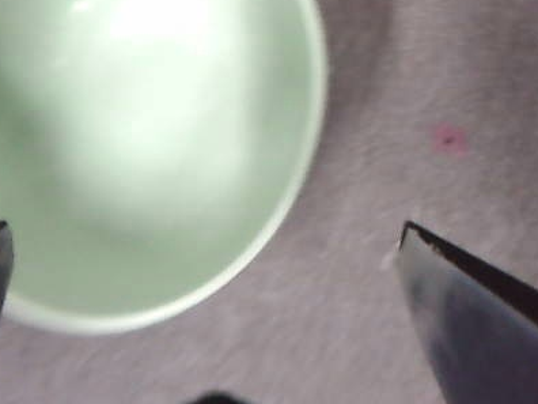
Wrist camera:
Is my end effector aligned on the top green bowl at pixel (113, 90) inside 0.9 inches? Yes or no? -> no
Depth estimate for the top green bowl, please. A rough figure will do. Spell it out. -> nine inches
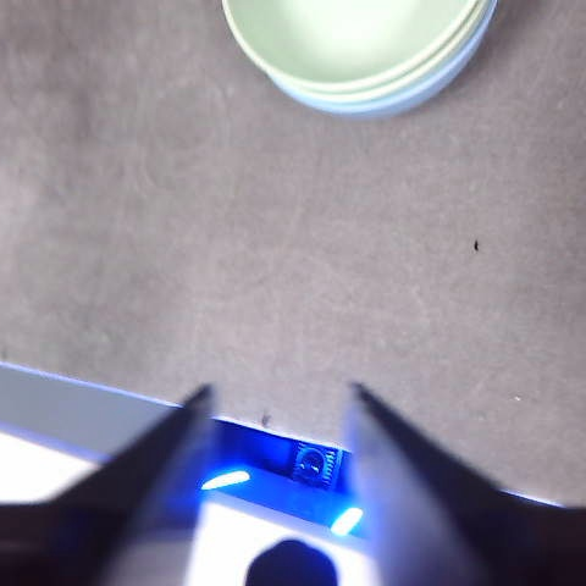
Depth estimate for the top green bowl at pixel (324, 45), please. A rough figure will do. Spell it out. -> fourteen inches
